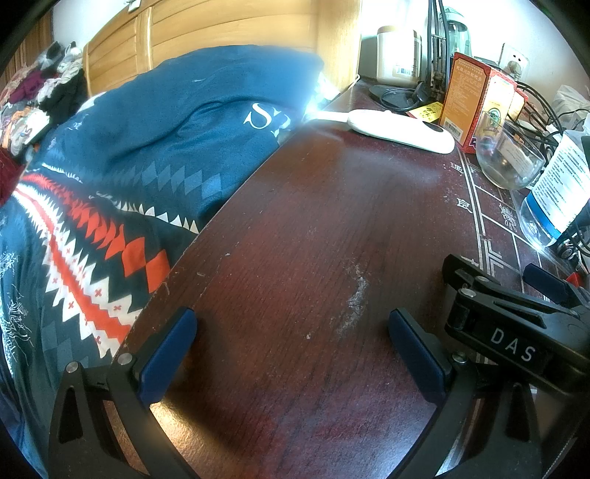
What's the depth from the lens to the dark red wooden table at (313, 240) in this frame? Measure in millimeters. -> approximately 152 millimeters
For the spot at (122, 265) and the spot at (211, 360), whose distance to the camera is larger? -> the spot at (122, 265)
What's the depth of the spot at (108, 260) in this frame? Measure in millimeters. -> approximately 191 millimeters
